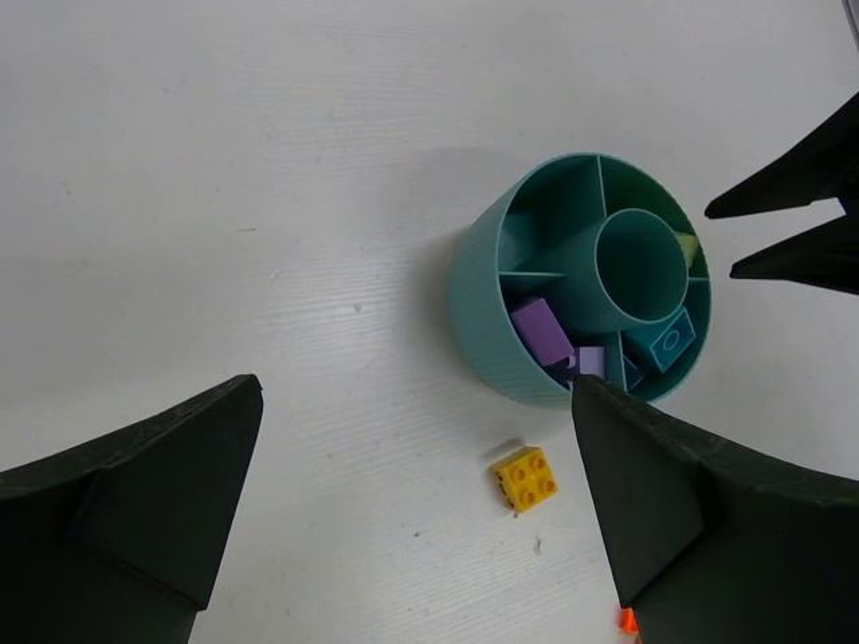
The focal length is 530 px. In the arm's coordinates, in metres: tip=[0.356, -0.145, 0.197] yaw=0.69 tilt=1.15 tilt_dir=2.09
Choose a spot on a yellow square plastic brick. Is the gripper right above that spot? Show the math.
Yellow square plastic brick: pixel (526, 482)
Going straight down, the gripper lands at: (320, 422)
Offset right in the picture ≈ 0.131 m
Offset up in the picture ≈ -0.038 m
Picture right, in the arm's axes = (cos(yaw), sin(yaw)) = (cos(0.69), sin(0.69)) = (0.771, 0.637)
Picture up, in the arm's axes = (-sin(yaw), cos(yaw)) = (-0.637, 0.771)
Move = offset right × picture right + offset up × picture up = 0.131 × (0.771, 0.637) + (-0.038) × (-0.637, 0.771) = (0.125, 0.054) m
Goal = tip + move = (0.356, -0.145) + (0.125, 0.054) = (0.481, -0.091) m
Distance to move = √(0.125² + 0.054²) = 0.136 m
Lined up (within 0.02 m)? 0.136 ≥ 0.02, so no
